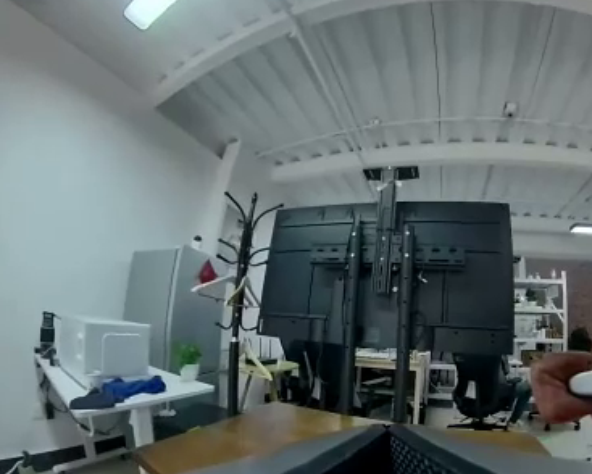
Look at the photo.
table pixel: x=258, y=432
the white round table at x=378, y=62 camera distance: not found
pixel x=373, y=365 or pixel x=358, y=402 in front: pixel x=358, y=402
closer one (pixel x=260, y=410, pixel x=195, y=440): pixel x=195, y=440
